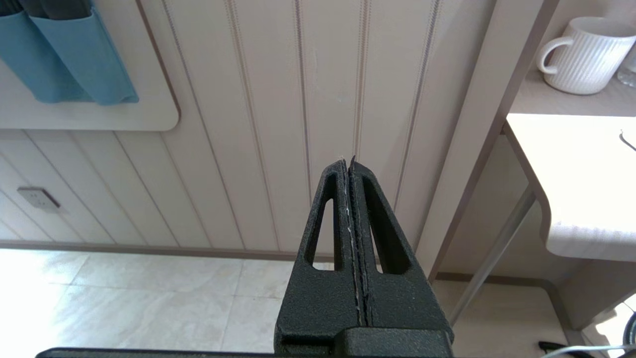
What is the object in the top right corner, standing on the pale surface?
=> It is a white mug with a handle.
how far apart the panelled wall at [278, 125] and point [544, 333]
Measure in cm. Number only.
=> 96.7
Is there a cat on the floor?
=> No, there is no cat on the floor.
depth from camera for point [248, 165]
Measure in cm. Number only.
=> 81.1
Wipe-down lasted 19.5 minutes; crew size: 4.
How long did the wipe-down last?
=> 19.5 minutes
Between point [544, 333] and point [404, 138], which is further from where the shot was taken?
=> point [544, 333]
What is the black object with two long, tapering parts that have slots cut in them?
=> The gripper's fingers.
Measured from the camera, is the panelled wall at [278, 125] farther than point [520, 337]?
=> No
